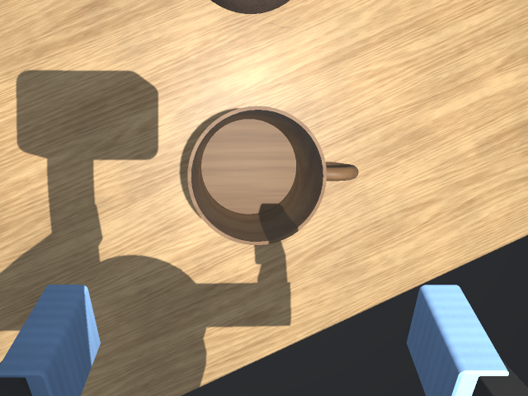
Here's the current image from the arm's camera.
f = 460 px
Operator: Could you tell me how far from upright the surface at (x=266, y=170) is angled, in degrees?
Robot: 90 degrees
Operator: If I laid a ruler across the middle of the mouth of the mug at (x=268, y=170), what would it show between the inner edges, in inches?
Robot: 4 inches
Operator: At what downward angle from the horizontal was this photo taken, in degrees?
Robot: 79 degrees
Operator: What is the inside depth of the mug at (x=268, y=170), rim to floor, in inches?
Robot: 3 inches
